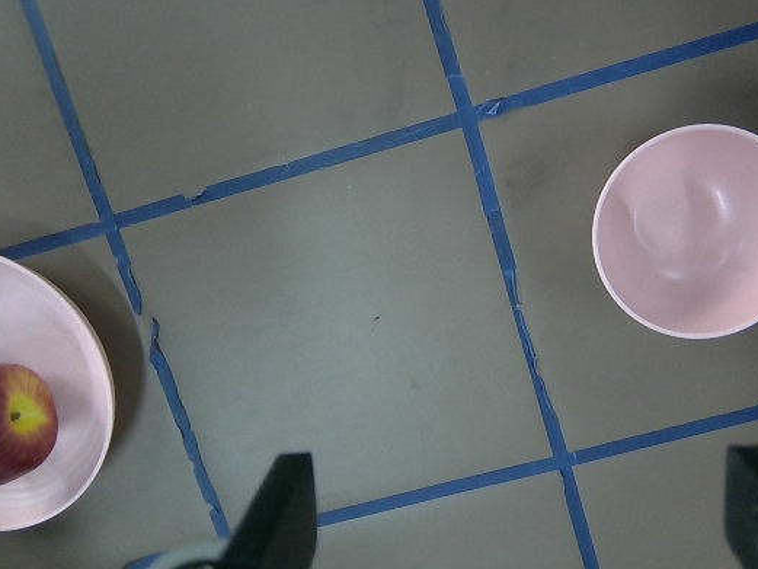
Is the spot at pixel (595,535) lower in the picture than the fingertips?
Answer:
Yes.
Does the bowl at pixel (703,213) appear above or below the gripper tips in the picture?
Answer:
In the picture, the bowl at pixel (703,213) is above the gripper tips.
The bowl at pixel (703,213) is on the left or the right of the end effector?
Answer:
Confirmed: right.
